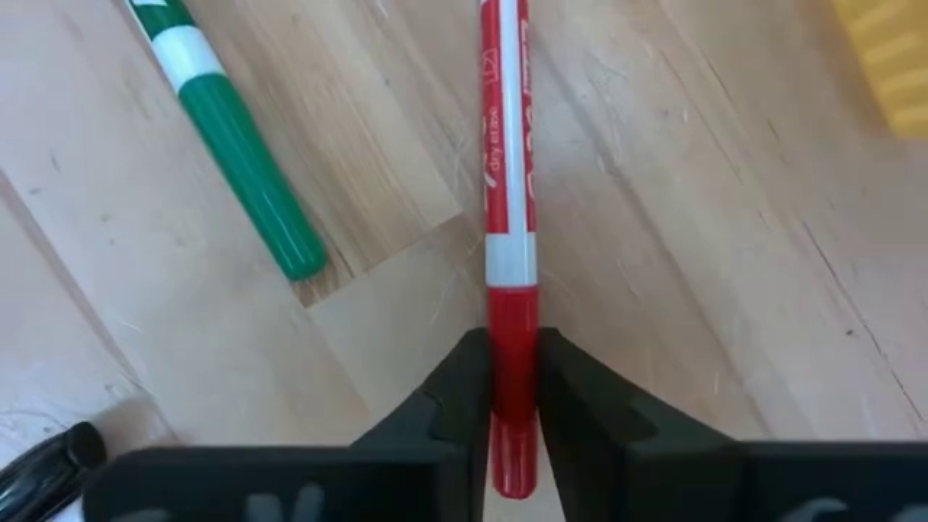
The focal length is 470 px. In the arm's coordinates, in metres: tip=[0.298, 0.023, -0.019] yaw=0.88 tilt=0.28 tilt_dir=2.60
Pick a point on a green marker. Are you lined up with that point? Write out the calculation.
Green marker: pixel (238, 138)
Where the gripper would land: (510, 342)
Error right in the picture ≈ -0.055 m
Error up in the picture ≈ 0.045 m
Picture right, in the arm's axes = (cos(yaw), sin(yaw)) = (cos(0.88), sin(0.88)) = (0.637, 0.771)
Picture up, in the arm's axes = (-sin(yaw), cos(yaw)) = (-0.771, 0.637)
Move = error right × picture right + error up × picture up = -0.055 × (0.637, 0.771) + 0.045 × (-0.771, 0.637) = (-0.070, -0.014) m
Goal = tip + move = (0.298, 0.023) + (-0.070, -0.014) = (0.228, 0.009) m
Distance to move = √((-0.070)² + (-0.014)²) = 0.071 m
Lined up (within 0.02 m)? 0.071 ≥ 0.02, so no
